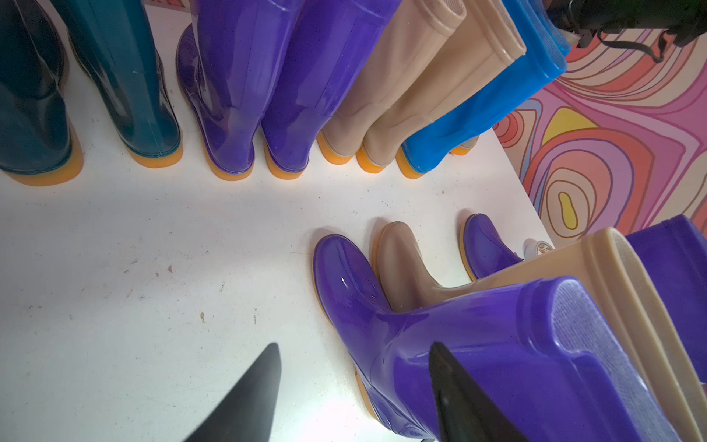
vertical offset, wrist-cam image, gripper line to the beige boot near (x=423, y=23)
In cm, please. Reply in plain English. 13.4 cm up in the tool frame.
How far does the glossy purple rubber boot near (x=528, y=336) sit to either side of the jaws in cm? Reply in plain English. 8.9 cm right to line up with the glossy purple rubber boot near (x=528, y=336).
How should I move, left or right, to get my gripper in line with the beige boot near (x=423, y=23)? Reply in plain English. For the beige boot near (x=423, y=23), it's right.
How much more must the gripper move forward for its fingers to be level with the glossy purple rubber boot near (x=528, y=336) in cm? Reply in plain English. Something like 2.4 cm.
